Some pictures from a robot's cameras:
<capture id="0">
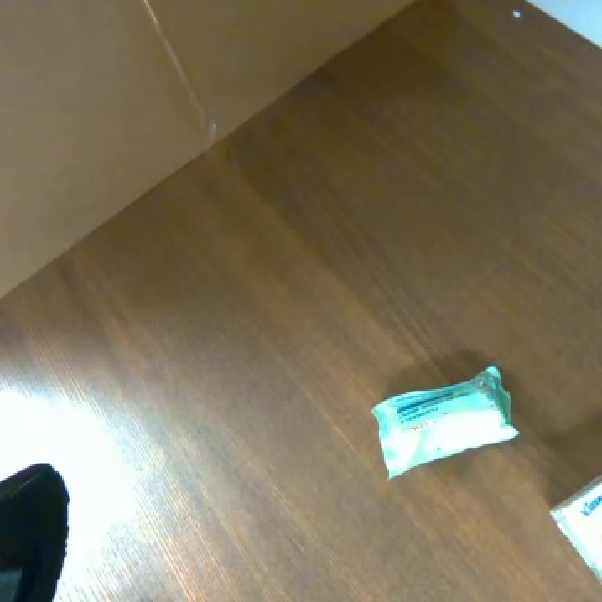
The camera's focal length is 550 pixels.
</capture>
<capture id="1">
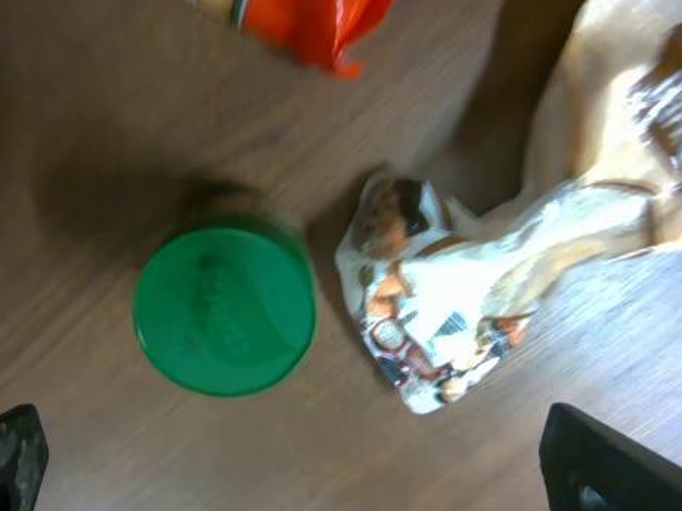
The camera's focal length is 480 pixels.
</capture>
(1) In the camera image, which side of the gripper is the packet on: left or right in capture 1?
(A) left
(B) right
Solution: B
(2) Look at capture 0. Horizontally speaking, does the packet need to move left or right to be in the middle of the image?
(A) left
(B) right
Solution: A
